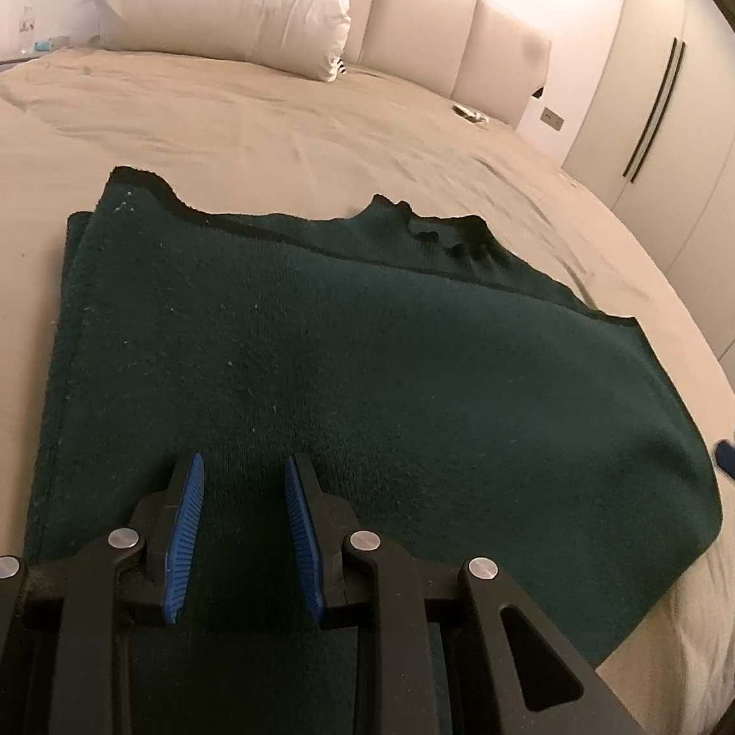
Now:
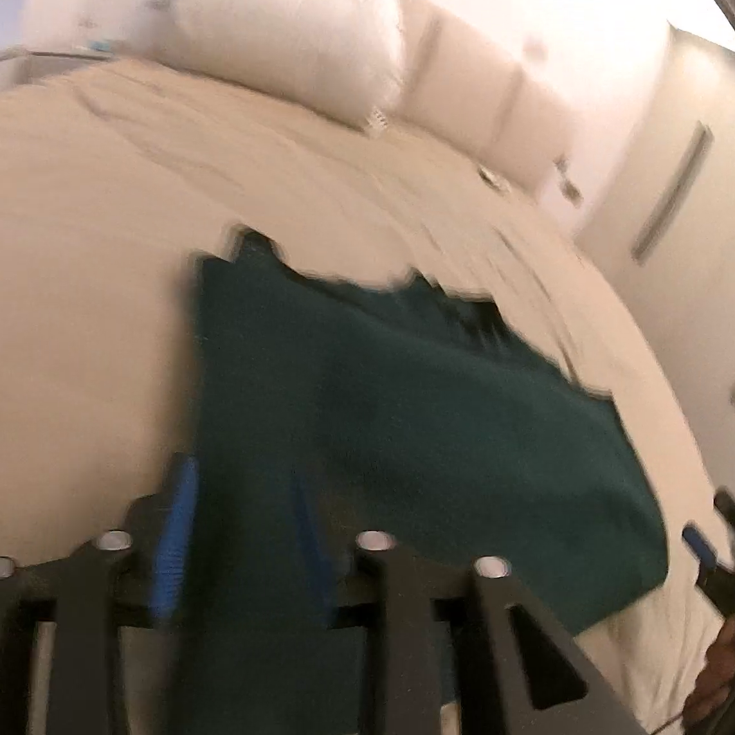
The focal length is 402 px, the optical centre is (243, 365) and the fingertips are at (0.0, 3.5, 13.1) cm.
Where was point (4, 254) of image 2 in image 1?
out of view
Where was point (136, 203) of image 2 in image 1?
[36, 180]
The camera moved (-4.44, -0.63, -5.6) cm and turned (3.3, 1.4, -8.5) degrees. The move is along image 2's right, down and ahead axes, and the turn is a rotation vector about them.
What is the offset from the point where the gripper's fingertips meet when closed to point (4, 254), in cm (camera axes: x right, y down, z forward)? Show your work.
In image 1: out of view, so can't triangulate
Depth by eye ~ 20.9 cm
Right of the camera ~ -14.7 cm
Down from the camera ~ -6.9 cm
Offset = (right, down, depth) - fingertips = (-14.7, -6.9, 20.9) - (0.0, 3.5, 13.1) = (-14.7, -10.4, 7.8) cm
Is that point where the fingertips would close? no
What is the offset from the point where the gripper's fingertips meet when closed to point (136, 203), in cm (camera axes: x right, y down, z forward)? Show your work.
In image 1: (36, 180)
Lens distortion: too large to triangulate
Depth by eye ~ 29.2 cm
Right of the camera ~ -8.5 cm
Down from the camera ~ -12.9 cm
Offset = (right, down, depth) - fingertips = (-8.5, -12.9, 29.2) - (0.0, 3.5, 13.1) = (-8.5, -16.4, 16.1) cm
Is that point where the fingertips would close? no
